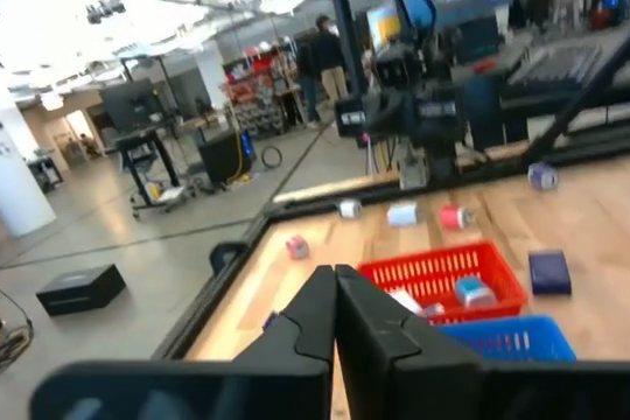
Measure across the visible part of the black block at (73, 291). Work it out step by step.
Real span ≈ 61.4 cm
Endpoints: (39, 298), (124, 283)
Span in the image = √((124 − 39)² + (298 − 283)²) = 86 px
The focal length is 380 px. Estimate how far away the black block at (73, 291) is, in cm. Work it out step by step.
Distance from the camera = focal length × real span ÷ span in the image = 380 × 61.4 ÷ 86 = 271.3 cm
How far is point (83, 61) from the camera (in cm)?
487.1
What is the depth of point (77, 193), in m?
5.650
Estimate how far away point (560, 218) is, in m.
0.513
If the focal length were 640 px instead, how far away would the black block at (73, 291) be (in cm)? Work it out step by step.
Distance from the camera = focal length × real span ÷ span in the image = 640 × 61.4 ÷ 86 = 456.9 cm
